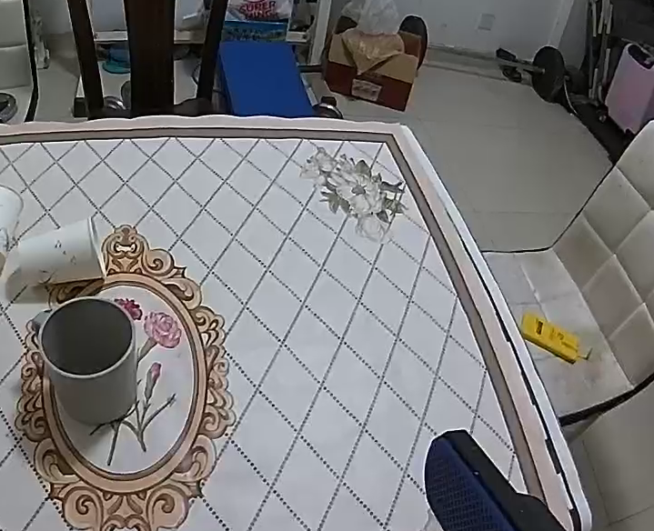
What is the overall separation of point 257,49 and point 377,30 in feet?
1.86

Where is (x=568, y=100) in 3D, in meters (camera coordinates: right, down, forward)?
(1.399, -0.899, 2.863)

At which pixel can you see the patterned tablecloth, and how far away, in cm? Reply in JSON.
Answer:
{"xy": [287, 384], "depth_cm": 56.7}

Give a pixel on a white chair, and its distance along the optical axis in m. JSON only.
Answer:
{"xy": [642, 275], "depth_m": 1.055}

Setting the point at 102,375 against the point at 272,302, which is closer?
the point at 102,375

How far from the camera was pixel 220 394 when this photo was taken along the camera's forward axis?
1.774 ft

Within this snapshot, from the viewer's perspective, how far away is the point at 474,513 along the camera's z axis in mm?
99

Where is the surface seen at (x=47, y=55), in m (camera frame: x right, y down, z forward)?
(-1.228, -0.980, 2.198)

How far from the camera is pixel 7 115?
1227mm

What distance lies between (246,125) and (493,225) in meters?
1.39

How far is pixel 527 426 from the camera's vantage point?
0.59 m

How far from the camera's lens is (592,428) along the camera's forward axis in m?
1.48

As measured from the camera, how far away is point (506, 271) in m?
1.23

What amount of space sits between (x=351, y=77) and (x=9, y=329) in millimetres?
2057

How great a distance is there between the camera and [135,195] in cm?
70.1

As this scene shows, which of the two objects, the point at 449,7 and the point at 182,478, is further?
the point at 449,7

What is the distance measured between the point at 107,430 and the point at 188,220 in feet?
0.99

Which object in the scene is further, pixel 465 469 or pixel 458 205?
pixel 458 205

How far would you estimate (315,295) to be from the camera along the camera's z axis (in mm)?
654

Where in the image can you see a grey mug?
(89, 361)
